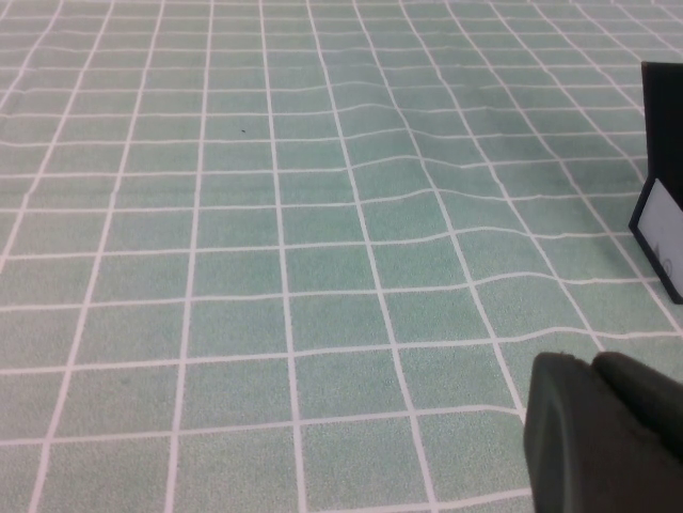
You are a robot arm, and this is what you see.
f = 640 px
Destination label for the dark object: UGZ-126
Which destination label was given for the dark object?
The destination label for the dark object is UGZ-126.
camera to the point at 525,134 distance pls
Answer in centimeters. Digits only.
45.4
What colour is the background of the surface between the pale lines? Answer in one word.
Green
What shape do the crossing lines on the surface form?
Four-sided, roughly square cells
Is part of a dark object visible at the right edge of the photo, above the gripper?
Yes, it is.
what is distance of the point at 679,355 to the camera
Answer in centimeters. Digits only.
30.5
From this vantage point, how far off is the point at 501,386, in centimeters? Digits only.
28.8
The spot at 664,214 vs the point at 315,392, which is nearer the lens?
point at 315,392
